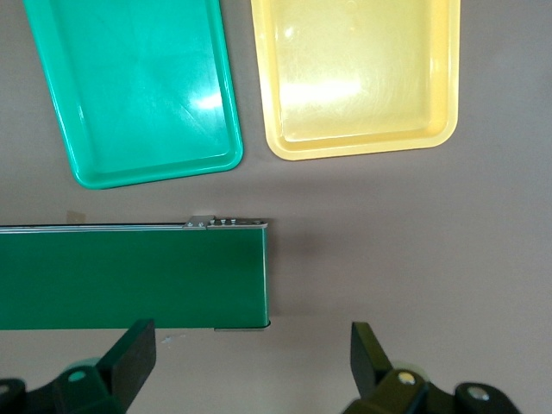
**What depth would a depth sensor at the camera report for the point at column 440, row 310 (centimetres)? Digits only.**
55.2

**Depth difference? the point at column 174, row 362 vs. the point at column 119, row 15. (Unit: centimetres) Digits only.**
12.5

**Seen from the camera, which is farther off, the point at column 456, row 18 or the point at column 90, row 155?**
point at column 90, row 155

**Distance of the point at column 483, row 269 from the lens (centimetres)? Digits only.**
53.5

